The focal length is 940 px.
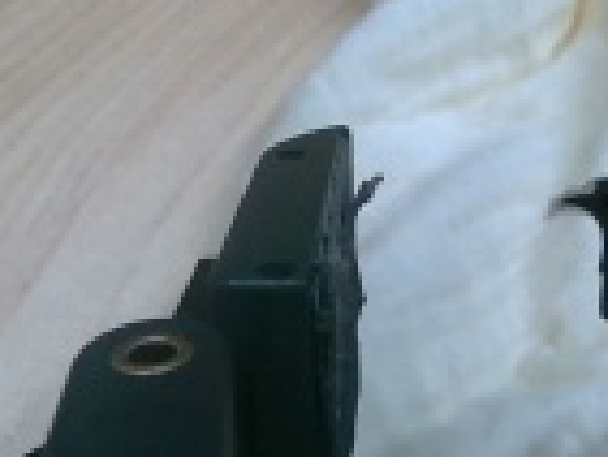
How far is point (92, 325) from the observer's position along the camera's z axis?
0.184 meters

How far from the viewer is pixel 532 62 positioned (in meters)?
0.200

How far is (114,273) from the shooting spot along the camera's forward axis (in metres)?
0.190

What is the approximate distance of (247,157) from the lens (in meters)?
0.207

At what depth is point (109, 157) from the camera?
204mm

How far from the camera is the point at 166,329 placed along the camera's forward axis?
8.0cm

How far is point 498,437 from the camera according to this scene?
0.164 m

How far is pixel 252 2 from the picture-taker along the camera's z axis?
0.757 feet

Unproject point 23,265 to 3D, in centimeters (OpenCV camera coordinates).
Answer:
(-5.4, 0.7, 19.0)

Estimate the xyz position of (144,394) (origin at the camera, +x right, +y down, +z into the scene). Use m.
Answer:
(-0.012, 0.012, 0.072)

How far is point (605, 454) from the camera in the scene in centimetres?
16.6

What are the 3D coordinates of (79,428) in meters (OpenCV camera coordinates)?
(-0.016, 0.014, 0.069)

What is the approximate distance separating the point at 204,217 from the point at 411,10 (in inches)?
2.41
